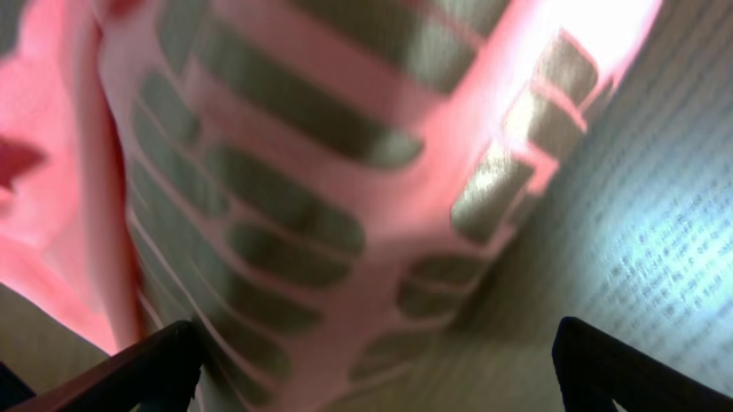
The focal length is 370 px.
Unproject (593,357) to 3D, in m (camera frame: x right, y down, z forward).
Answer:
(0.047, 0.032, 0.078)

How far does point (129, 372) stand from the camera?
0.228 ft

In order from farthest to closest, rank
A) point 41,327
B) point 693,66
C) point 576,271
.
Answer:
point 41,327 > point 576,271 > point 693,66

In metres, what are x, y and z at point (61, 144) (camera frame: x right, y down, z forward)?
(-0.147, -0.030, 0.175)

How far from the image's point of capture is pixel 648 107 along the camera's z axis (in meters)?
0.100

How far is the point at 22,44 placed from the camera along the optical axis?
16.6 centimetres

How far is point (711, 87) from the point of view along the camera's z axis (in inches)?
3.73

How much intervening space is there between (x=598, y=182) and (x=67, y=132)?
220 millimetres

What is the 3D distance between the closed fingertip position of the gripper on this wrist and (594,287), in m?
0.074

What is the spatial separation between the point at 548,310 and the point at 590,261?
0.021 meters

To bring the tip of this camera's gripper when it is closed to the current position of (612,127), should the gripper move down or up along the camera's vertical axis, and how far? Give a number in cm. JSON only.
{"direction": "up", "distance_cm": 5.6}

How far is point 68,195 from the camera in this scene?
6.88 inches

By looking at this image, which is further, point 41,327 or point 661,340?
point 41,327

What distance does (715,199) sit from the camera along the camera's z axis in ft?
0.328

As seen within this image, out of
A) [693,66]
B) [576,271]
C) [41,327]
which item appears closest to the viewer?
[693,66]

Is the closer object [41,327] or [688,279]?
[688,279]

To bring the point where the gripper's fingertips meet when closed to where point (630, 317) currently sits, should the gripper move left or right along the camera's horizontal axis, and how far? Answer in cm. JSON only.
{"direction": "right", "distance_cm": 8.1}

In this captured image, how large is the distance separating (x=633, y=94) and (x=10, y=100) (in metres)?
0.254

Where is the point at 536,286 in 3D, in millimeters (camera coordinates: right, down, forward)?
(54, 26, 120)

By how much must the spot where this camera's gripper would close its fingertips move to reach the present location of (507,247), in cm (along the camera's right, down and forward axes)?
(4.6, -2.1, 2.5)

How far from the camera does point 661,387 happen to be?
0.200ft

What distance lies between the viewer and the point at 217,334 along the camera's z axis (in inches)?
3.59

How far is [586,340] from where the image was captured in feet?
0.265

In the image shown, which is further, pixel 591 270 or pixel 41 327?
pixel 41 327

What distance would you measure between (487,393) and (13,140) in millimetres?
241
